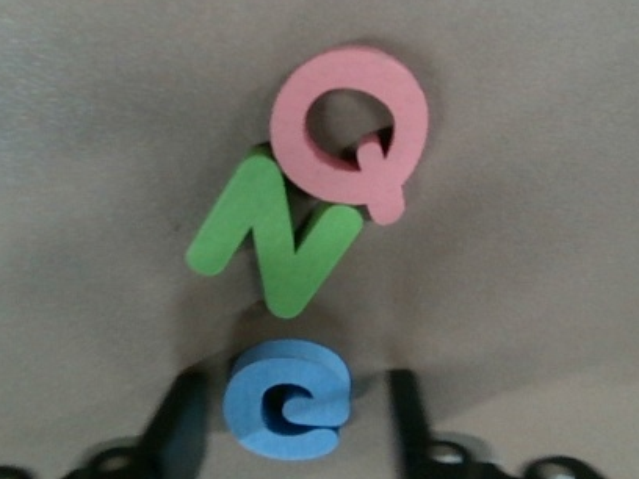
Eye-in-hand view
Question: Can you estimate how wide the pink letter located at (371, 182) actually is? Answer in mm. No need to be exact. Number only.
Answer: 33

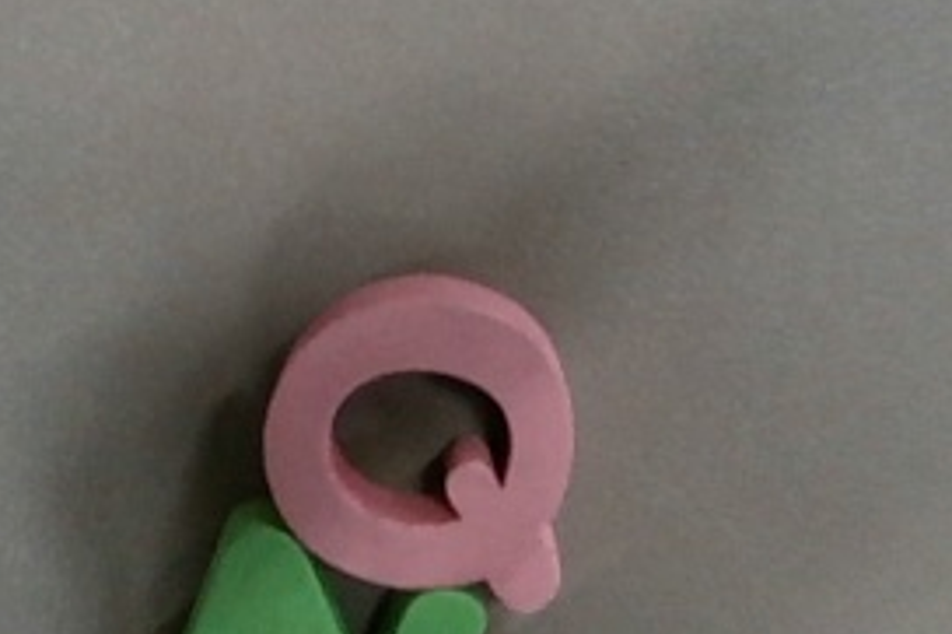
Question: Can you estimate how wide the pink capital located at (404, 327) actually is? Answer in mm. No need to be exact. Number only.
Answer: 33

